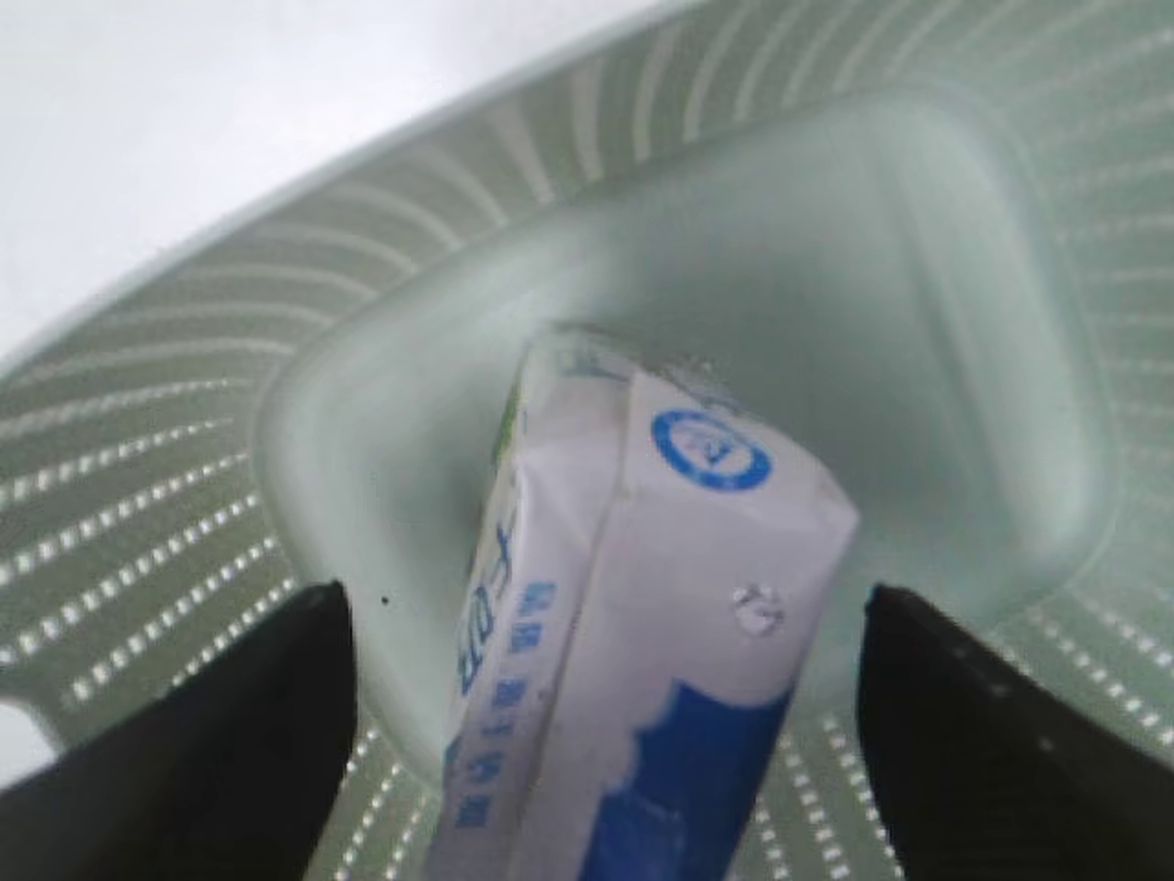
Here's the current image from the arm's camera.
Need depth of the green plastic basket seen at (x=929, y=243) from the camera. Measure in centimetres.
20.2 cm
